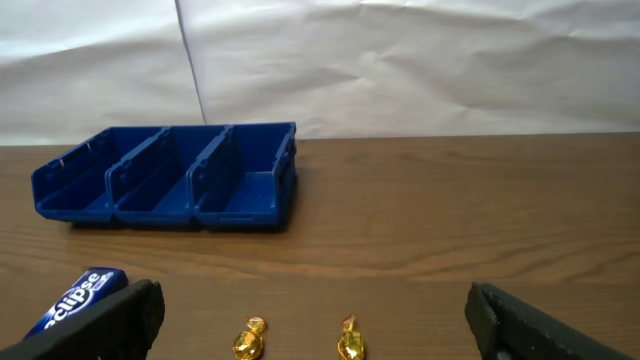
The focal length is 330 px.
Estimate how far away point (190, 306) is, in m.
0.300
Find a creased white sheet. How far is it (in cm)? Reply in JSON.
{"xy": [96, 74], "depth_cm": 58.9}
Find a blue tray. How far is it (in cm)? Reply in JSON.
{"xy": [150, 175], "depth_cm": 43.4}
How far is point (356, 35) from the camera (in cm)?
50.6
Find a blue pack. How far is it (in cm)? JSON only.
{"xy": [101, 281], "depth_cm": 30.0}
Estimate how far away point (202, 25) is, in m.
0.521
